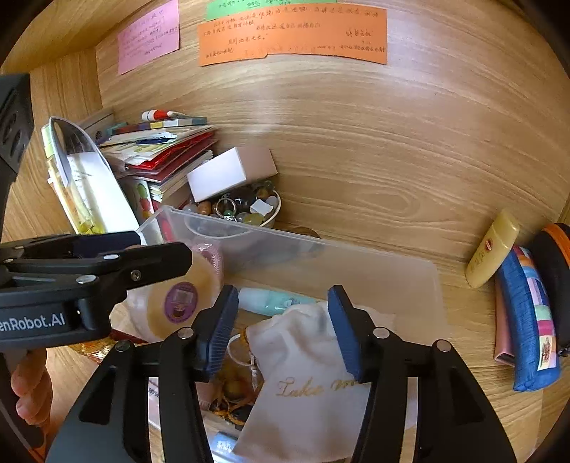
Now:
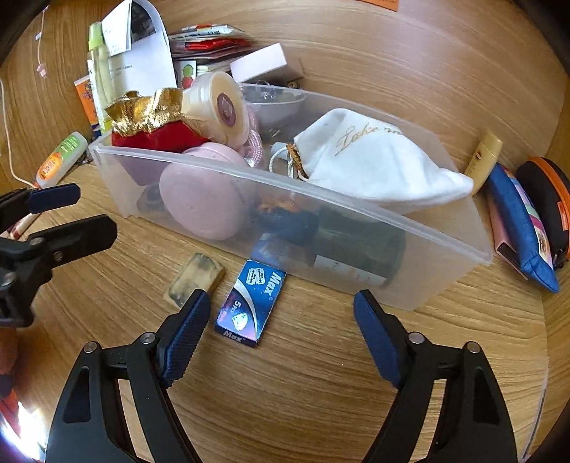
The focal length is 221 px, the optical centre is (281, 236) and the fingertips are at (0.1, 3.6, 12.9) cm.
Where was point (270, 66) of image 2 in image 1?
[230, 182]
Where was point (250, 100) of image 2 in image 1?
[209, 233]
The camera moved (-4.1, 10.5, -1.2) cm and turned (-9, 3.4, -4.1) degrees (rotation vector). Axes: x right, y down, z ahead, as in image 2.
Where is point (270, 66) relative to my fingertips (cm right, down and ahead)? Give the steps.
In image 1: (230, 182)
Lens distortion: too large to triangulate
Depth ~ 18.9 cm
Right of the camera ~ -1.3 cm
Down from the camera ~ -18.7 cm
Offset = (right, down, depth) - fingertips = (-1.3, -18.7, 18.9) - (0.1, 3.6, 12.9) = (-1.4, -22.3, 6.0) cm
Between the fingers? no
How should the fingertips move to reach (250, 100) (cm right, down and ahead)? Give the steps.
In image 1: (209, 233)
Lens distortion: too large to triangulate
Depth ~ 19.9 cm
Right of the camera ~ -3.3 cm
Down from the camera ~ -14.4 cm
Offset = (right, down, depth) - fingertips = (-3.3, -14.4, 19.9) - (0.1, 3.6, 12.9) = (-3.4, -18.0, 7.0) cm
Between the fingers? no
